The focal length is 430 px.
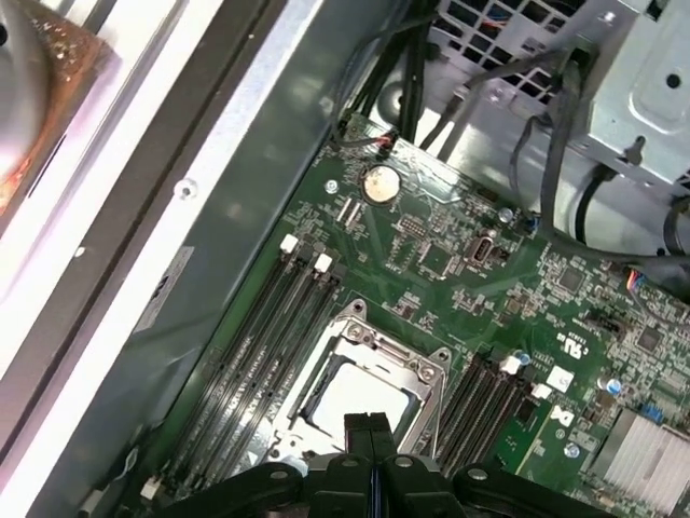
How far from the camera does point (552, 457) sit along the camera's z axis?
0.24m

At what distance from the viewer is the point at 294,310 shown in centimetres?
23.8

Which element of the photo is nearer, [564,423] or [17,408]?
[17,408]

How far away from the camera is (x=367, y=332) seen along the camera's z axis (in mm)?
237

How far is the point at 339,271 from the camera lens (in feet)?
0.73

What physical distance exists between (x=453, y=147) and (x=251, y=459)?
216mm

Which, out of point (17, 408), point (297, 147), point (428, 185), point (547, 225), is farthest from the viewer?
point (428, 185)

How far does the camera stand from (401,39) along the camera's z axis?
256 mm

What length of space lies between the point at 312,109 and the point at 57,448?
15.2 centimetres

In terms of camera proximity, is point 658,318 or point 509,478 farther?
point 658,318

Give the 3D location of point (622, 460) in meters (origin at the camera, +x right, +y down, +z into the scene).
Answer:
(0.155, 0.109, 0.235)

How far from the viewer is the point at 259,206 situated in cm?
19.2

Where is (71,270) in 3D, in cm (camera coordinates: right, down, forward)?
(-5.6, 0.1, 8.8)

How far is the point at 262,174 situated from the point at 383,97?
12.6 centimetres

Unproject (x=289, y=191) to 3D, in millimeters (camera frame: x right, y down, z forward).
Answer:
(-29, -39, 231)

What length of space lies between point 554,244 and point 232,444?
0.689 feet

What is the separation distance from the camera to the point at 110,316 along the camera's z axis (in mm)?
90

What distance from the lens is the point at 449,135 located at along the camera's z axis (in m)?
0.26

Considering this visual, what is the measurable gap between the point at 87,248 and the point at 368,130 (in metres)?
0.18

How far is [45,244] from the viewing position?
10.22 inches

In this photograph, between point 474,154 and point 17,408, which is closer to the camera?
point 17,408

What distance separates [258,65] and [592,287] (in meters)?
0.23

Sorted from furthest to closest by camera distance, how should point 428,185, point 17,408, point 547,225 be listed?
point 428,185
point 547,225
point 17,408
